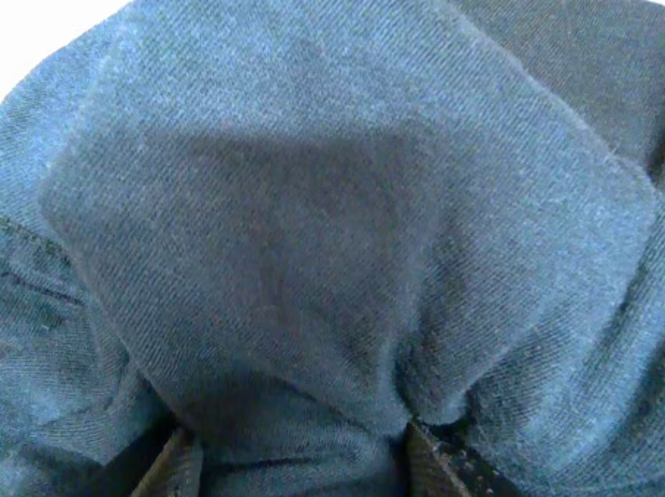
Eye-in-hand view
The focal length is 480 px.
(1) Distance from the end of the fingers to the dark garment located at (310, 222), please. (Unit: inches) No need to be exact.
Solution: 2
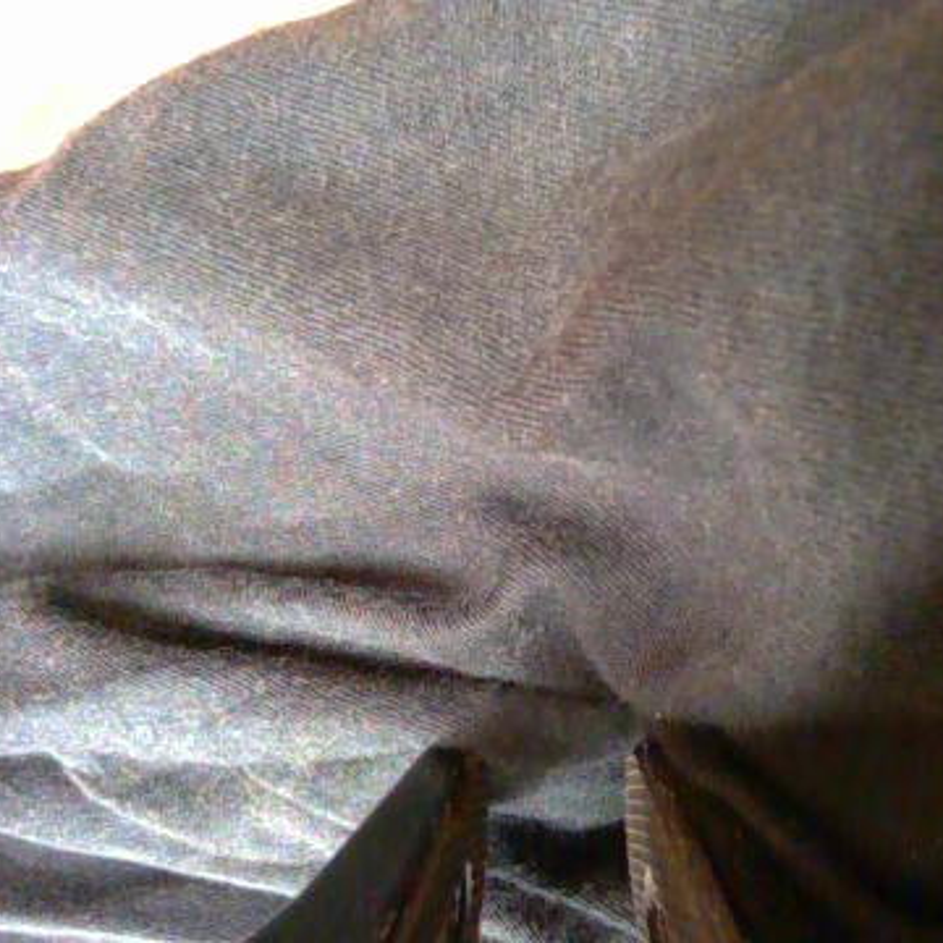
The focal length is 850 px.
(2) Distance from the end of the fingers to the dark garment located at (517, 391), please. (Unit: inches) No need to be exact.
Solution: 2
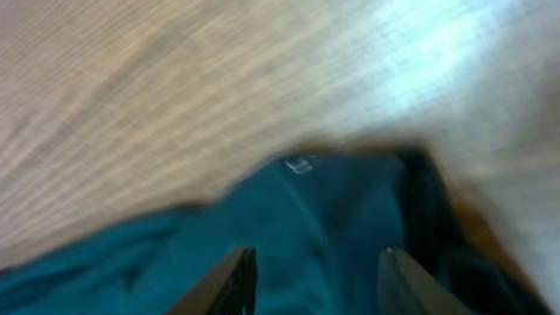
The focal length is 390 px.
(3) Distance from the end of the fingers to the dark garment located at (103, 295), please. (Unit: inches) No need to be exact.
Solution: 9
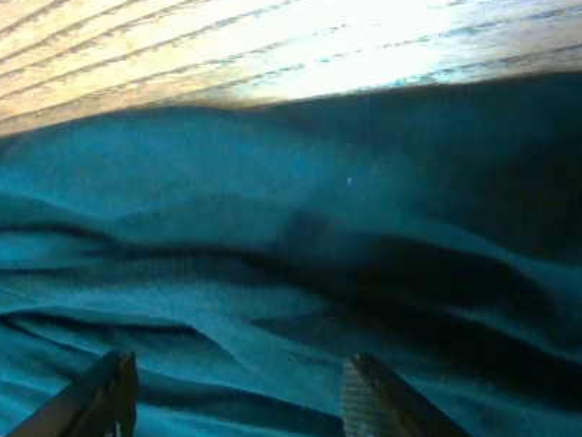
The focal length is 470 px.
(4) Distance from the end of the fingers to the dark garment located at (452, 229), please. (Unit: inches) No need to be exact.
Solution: 3
